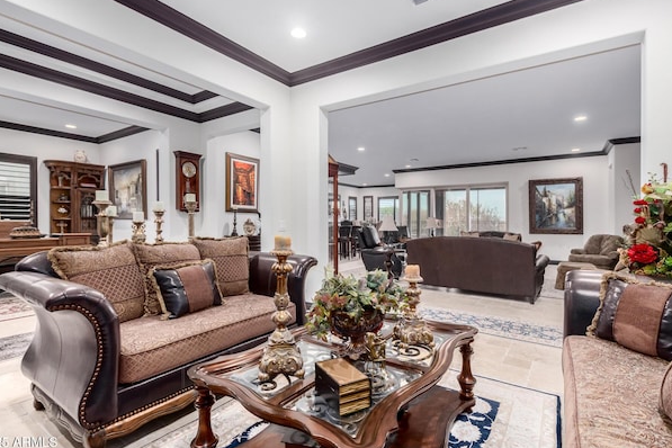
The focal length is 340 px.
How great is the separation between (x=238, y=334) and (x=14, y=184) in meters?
6.53

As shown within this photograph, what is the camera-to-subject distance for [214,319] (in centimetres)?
219

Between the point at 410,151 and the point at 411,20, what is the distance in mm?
5121

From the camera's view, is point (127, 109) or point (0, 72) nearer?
point (0, 72)

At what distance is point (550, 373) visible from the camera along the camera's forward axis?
8.13 feet

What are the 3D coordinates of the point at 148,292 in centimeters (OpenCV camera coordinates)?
(-126, 46, 229)

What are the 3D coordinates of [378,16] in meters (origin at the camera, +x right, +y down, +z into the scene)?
(0.38, -1.83, 3.00)

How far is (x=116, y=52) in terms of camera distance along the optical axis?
9.19 ft

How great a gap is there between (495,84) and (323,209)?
8.59ft

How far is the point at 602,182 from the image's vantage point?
8.08 m

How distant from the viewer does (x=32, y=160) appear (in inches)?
246

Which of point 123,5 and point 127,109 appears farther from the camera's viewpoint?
point 127,109

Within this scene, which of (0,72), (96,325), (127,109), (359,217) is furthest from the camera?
(359,217)

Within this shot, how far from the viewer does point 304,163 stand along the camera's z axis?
4.14 meters

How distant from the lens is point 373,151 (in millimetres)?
8126

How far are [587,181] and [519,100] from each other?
5.00 meters

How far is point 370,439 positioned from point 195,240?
2.28m

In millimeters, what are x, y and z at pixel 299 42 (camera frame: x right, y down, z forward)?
(-361, -1820, 3421)

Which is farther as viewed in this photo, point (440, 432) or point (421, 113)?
point (421, 113)

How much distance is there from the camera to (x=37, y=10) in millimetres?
2273

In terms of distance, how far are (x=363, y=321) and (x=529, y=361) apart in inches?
80.6

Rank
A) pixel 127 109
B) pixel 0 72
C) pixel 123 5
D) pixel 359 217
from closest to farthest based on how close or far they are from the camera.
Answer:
pixel 123 5, pixel 0 72, pixel 127 109, pixel 359 217

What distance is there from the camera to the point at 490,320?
12.5 feet
